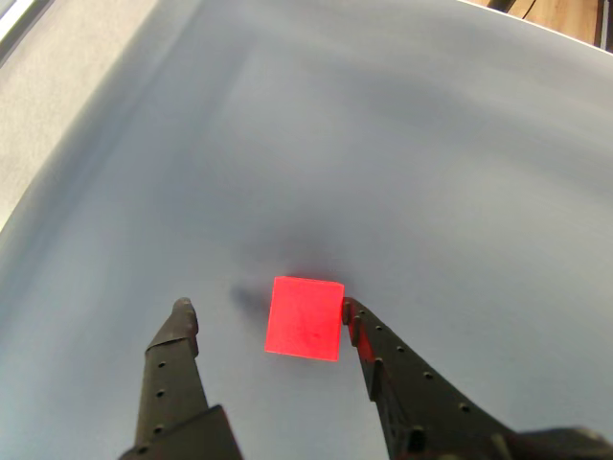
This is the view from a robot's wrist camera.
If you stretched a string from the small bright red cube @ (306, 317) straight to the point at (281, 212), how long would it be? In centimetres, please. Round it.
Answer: 7 centimetres
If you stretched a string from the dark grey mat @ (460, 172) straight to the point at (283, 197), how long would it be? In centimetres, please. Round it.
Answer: 13 centimetres
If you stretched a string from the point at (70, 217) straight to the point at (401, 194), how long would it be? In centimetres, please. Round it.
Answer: 23 centimetres
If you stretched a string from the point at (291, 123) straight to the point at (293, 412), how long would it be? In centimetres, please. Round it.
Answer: 19 centimetres
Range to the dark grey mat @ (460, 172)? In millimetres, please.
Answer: 169 millimetres
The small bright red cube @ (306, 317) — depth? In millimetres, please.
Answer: 123 millimetres
